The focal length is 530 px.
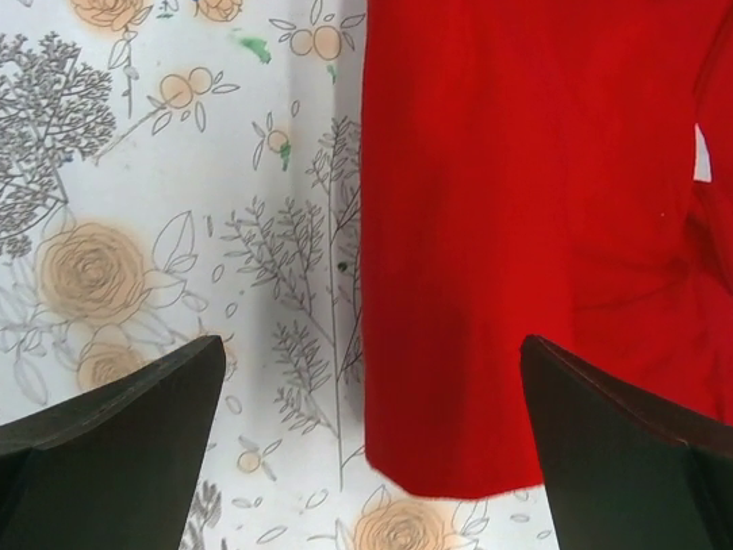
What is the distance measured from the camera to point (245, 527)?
225mm

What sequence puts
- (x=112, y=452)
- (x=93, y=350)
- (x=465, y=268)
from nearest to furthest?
(x=112, y=452) → (x=465, y=268) → (x=93, y=350)

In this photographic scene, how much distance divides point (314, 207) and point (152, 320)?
0.258ft

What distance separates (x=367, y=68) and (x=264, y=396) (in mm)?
133

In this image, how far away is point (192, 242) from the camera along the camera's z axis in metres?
0.210

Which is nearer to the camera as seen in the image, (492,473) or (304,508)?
(492,473)

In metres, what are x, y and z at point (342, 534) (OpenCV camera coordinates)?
(-0.010, 0.114, 0.231)

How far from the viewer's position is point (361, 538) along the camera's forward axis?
0.232 metres

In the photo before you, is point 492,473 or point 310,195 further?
point 310,195

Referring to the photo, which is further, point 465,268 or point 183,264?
point 183,264

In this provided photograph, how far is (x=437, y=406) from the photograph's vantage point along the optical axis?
0.173m

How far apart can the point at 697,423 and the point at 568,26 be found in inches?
7.01

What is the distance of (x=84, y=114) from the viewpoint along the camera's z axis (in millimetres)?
200

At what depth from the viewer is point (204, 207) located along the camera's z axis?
0.685 ft

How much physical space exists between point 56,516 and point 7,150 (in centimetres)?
17.4

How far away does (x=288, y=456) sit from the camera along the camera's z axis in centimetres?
22.4

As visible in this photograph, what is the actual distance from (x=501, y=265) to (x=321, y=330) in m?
0.083

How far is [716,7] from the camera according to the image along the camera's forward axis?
22.1 cm

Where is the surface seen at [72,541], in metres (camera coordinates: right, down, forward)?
(-0.043, 0.039, 0.078)

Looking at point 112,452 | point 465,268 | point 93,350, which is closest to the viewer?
point 112,452

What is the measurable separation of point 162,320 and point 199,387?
0.296 ft

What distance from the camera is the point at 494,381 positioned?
0.170 metres

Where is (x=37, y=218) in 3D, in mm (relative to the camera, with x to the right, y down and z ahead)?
(-125, -22, 202)
